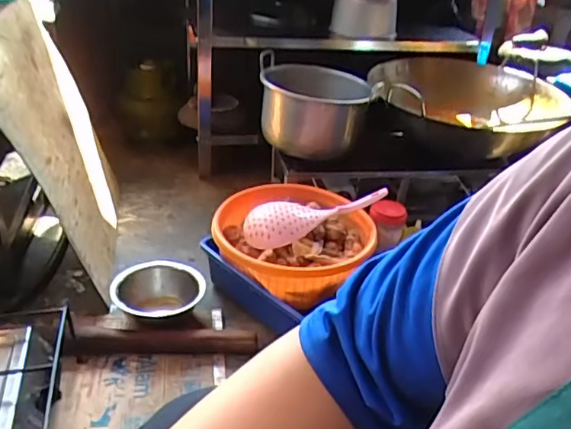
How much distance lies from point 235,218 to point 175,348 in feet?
1.069

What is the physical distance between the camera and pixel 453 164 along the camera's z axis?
152.8cm

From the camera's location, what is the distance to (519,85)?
5.765 ft

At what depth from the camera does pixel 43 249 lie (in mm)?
1427

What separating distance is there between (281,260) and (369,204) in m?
0.248

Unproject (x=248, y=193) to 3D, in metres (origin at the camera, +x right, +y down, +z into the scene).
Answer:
(-0.088, -0.050, 1.347)

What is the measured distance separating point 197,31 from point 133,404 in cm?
99.0

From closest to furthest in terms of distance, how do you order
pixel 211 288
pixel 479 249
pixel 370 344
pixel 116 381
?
pixel 479 249, pixel 370 344, pixel 116 381, pixel 211 288

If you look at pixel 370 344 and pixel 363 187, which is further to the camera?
pixel 363 187

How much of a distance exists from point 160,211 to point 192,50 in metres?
0.509

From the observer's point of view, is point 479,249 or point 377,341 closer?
point 479,249

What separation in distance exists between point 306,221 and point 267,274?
0.166 metres

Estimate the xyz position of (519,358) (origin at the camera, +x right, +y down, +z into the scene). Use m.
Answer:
(0.099, 0.061, 0.231)

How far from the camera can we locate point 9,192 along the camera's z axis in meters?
1.460

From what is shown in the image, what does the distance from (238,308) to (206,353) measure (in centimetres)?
13.3

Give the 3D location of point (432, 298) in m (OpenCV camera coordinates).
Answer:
(0.081, 0.047, 0.305)

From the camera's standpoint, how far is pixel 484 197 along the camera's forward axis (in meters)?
0.290

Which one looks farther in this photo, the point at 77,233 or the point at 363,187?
the point at 363,187

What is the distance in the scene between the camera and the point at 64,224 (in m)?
1.202

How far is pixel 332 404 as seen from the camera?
351 mm

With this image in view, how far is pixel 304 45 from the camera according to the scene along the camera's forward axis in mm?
1701

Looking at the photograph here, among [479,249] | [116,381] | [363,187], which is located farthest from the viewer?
[363,187]

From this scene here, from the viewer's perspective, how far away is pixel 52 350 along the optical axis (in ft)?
3.534
